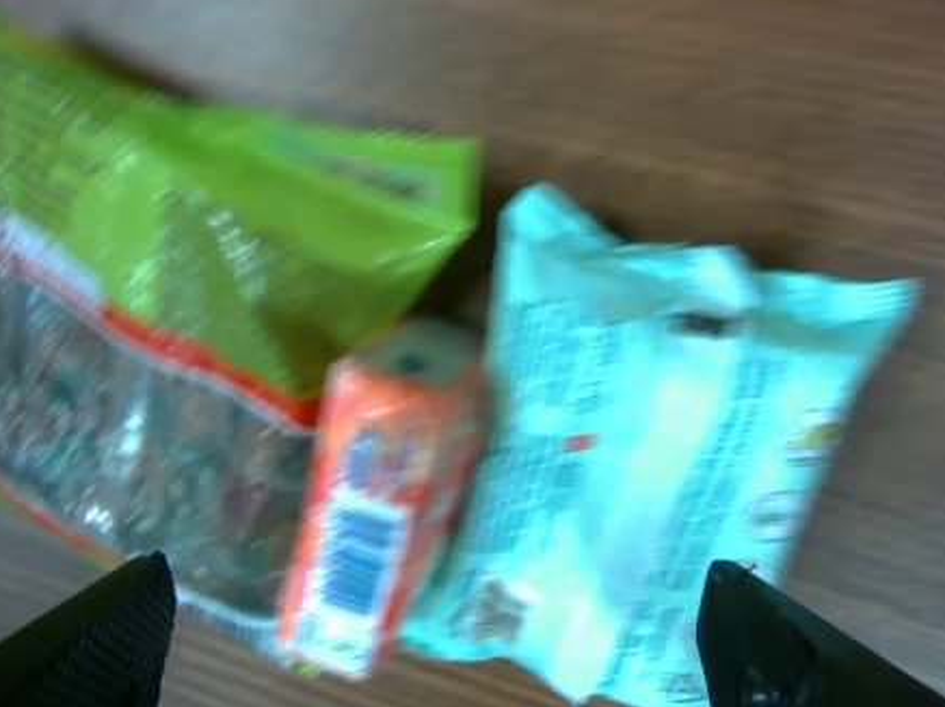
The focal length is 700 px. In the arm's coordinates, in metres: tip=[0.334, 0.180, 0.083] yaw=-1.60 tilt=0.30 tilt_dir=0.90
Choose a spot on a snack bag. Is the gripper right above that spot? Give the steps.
Snack bag: at (213, 241)
Spot straight below the gripper: (506, 425)
Error right in the picture ≈ -0.067 m
Error up in the picture ≈ 0.039 m
Picture right, in the arm's axes = (cos(yaw), sin(yaw)) = (cos(-1.60), sin(-1.60)) = (-0.029, -1.000)
Picture up, in the arm's axes = (-sin(yaw), cos(yaw)) = (1.000, -0.029)
Move = error right * picture right + error up * picture up = -0.067 * (-0.029, -1.000) + 0.039 * (1.000, -0.029) = (0.041, 0.066) m
Target = tip + move = (0.334, 0.180) + (0.041, 0.066) = (0.375, 0.246) m
Distance to move = sqrt(0.041^2 + 0.066^2) = 0.078 m
Lined up (within 0.02 m)? 0.078 >= 0.02, so no
